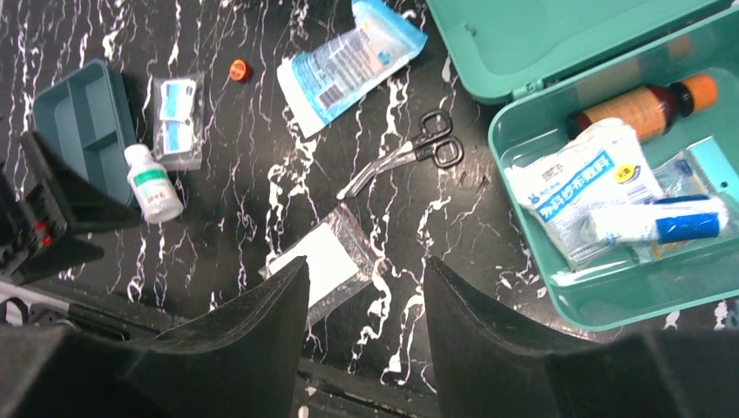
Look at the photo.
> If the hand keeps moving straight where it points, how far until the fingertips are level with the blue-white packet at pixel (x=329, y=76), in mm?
292 millimeters
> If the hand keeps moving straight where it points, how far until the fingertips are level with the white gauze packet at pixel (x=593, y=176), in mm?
133 millimeters
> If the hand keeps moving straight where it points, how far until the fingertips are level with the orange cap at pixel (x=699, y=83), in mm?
179 millimeters
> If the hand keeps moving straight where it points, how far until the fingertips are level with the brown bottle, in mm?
168 millimeters
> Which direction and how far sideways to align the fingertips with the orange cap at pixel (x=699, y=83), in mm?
260 millimeters to the right
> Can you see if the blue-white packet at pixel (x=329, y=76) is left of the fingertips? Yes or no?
Yes
